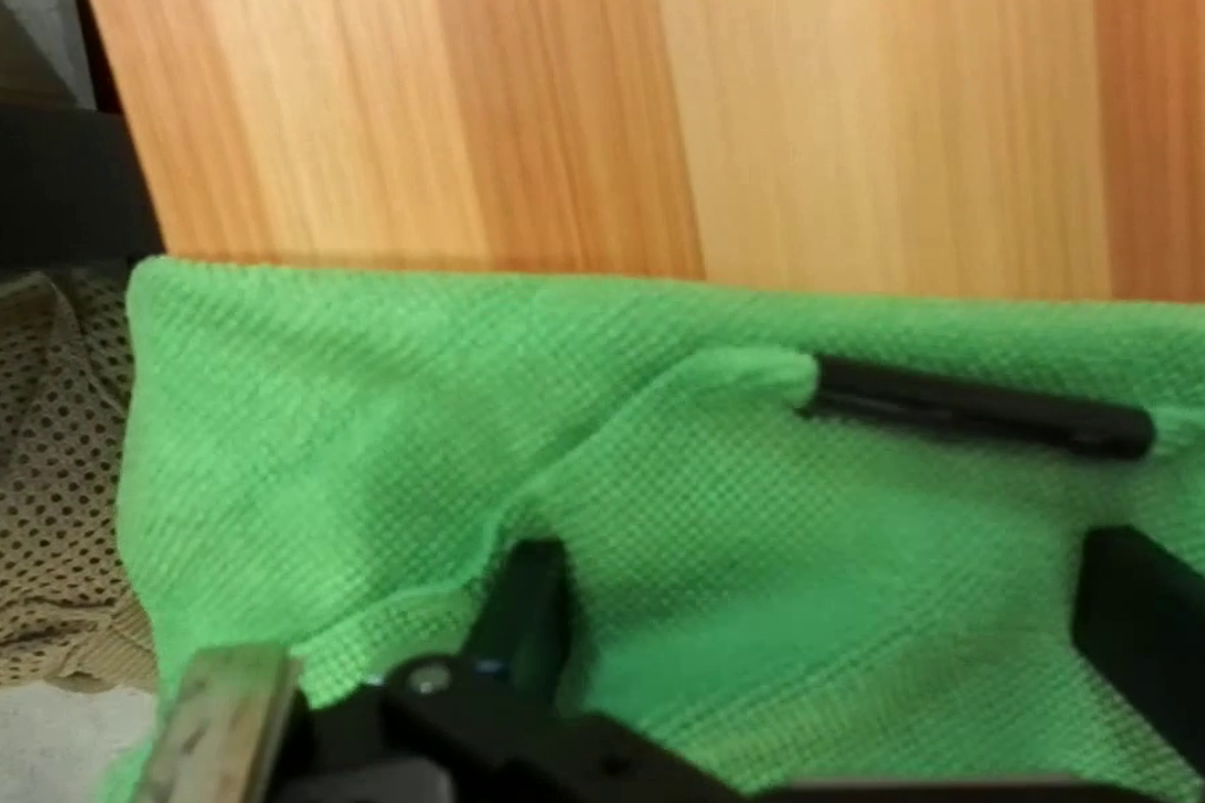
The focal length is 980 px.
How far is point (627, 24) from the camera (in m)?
0.15
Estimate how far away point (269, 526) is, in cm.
15.5
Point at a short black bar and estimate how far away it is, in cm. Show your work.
Location: (977, 407)
Opposite edges: (817, 384), (1154, 437)
Size in pixels = √((1154 - 817)² + (437 - 384)²) = 341 px
Actual size ≈ 5.2 cm
Distance from the camera = focal length × actual size / size in pixels = 980 × 5.2 / 341 = 14.9 cm
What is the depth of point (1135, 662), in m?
0.14
